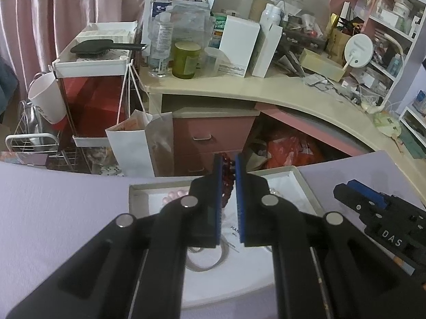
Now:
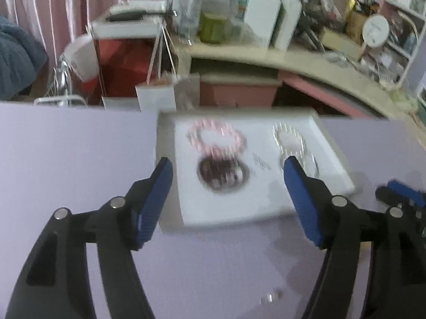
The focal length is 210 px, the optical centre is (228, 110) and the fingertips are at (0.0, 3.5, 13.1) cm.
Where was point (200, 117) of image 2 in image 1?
[174, 188]
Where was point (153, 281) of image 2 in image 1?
out of view
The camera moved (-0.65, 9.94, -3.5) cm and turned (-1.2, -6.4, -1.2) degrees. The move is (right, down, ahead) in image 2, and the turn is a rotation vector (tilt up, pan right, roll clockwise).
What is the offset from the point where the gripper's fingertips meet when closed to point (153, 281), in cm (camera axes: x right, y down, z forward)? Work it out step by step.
In image 1: out of view, so can't triangulate
Depth ≈ 15.4 cm
Right of the camera ≈ -7.9 cm
Down from the camera ≈ 18.0 cm
From the fingertips = (right, down, depth) - fingertips = (-7.9, 18.0, 15.4) - (0.0, 3.5, 13.1) = (-7.9, 14.5, 2.3) cm
Would the fingertips close on that exact spot? no
